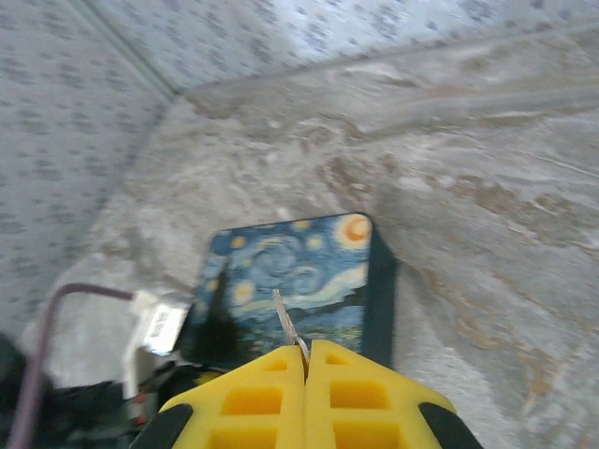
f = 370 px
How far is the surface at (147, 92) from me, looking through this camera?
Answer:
The z-distance from the camera to the surface at (147, 92) is 796 mm.
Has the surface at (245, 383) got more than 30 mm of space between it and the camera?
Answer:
yes
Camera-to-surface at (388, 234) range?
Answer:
The distance between the lens and the surface at (388, 234) is 361 mm.
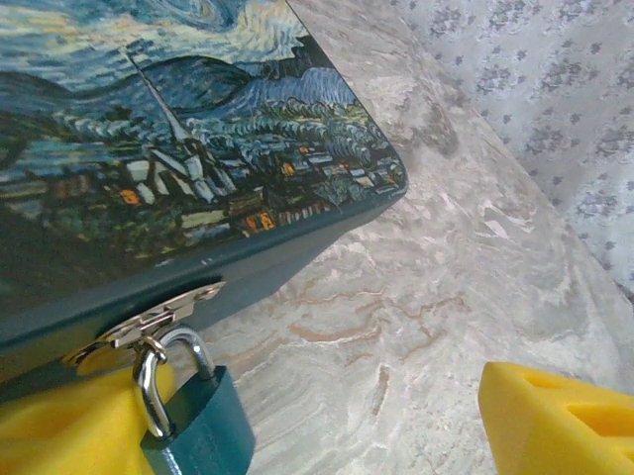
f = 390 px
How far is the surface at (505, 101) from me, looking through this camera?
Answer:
The z-distance from the camera to the surface at (505, 101) is 547 mm.
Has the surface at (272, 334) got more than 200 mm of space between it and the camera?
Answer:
no
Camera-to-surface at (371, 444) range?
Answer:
The distance between the lens and the surface at (371, 444) is 151 mm.
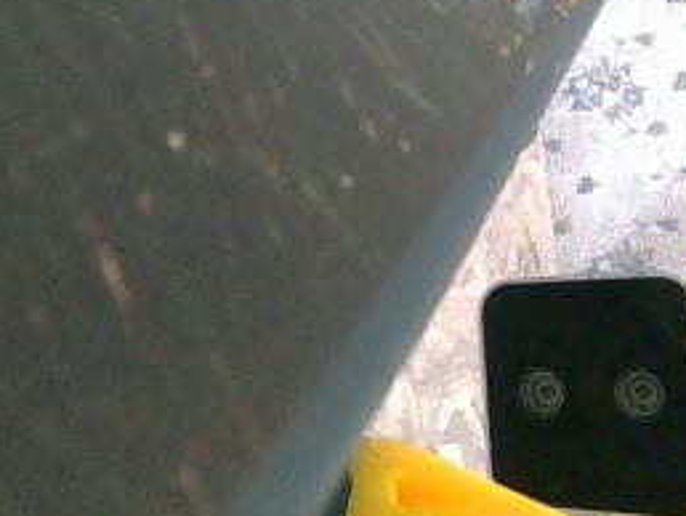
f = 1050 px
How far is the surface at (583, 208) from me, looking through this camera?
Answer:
The z-distance from the camera to the surface at (583, 208) is 663 mm.
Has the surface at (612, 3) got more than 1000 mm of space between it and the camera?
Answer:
no
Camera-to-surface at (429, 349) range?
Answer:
The distance between the lens and the surface at (429, 349) is 430 mm.
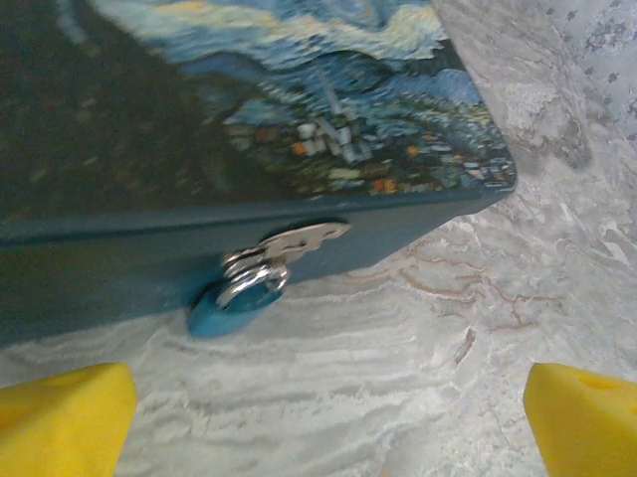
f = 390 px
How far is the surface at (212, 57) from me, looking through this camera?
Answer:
The z-distance from the camera to the surface at (212, 57) is 79 mm.
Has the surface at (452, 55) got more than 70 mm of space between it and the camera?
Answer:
yes
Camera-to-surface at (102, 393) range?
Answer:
The distance between the lens and the surface at (102, 393) is 82 mm.
